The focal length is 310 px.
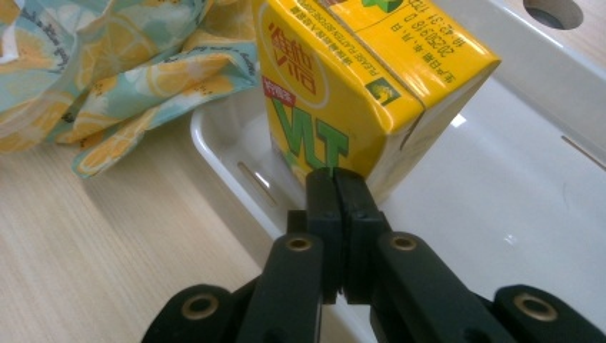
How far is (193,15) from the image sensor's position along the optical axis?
0.17 meters

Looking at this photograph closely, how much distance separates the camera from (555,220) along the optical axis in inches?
7.20

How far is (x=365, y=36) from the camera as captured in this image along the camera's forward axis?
7.2cm

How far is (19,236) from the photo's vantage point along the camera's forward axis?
162mm

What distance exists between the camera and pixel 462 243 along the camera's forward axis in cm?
17.4

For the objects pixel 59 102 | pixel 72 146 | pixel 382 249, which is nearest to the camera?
pixel 382 249

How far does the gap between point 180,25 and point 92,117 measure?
6.8 centimetres

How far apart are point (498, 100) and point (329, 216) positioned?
204 millimetres

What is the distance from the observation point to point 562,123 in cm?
20.5

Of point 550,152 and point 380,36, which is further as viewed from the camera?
point 550,152

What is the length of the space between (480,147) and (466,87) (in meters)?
0.15

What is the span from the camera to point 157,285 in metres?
0.16

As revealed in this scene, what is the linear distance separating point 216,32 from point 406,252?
0.644 ft

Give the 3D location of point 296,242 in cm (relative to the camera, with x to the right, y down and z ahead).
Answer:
(-0.1, 1.6, 7.0)

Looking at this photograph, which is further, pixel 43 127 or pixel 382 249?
pixel 43 127

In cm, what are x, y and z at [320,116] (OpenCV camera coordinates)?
(0.5, -1.6, 8.8)

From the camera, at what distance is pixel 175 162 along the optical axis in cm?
18.6

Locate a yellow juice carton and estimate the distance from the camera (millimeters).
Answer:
(336, 92), 75 millimeters
